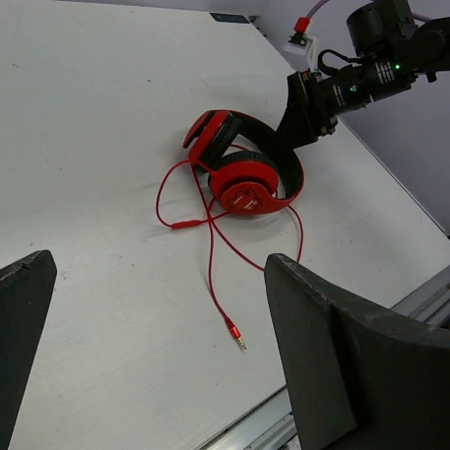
The camera's distance to the headphones at pixel (x=243, y=186) comes out to 467 mm.
The left-right offset of the headphones at pixel (x=243, y=186) with respect to the end effector is 90 mm to the right.
